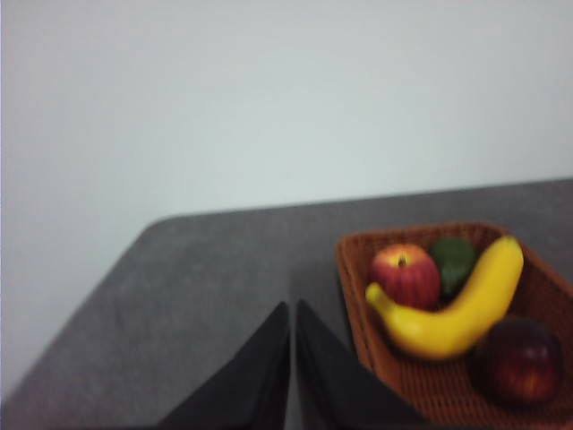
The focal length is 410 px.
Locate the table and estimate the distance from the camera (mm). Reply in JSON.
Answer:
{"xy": [207, 270], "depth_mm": 568}

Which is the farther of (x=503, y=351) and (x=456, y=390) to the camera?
(x=456, y=390)

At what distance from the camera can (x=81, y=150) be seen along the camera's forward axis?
0.698m

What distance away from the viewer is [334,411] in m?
0.070

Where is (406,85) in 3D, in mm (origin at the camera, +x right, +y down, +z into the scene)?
(188, -217, 682)

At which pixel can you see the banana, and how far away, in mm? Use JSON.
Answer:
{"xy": [457, 309], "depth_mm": 356}

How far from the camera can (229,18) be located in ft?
2.054

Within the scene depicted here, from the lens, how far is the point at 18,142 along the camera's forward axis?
683 millimetres

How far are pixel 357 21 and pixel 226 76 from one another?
22.4cm

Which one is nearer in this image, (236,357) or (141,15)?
(236,357)

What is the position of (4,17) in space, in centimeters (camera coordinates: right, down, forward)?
(-43.4, -29.7, 60.4)

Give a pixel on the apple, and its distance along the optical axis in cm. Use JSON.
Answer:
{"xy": [405, 275], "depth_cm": 37.6}

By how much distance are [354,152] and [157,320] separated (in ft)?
1.432

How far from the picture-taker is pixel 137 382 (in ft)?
1.255

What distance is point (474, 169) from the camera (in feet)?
2.478

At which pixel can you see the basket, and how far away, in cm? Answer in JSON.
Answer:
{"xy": [407, 381], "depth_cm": 33.9}

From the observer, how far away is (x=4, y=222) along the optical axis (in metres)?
0.738

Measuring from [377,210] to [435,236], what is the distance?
23.0 centimetres

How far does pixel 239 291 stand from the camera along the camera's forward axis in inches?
20.01

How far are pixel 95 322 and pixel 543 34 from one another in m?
0.786

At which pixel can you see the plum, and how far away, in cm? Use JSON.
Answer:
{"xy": [519, 361], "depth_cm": 28.6}
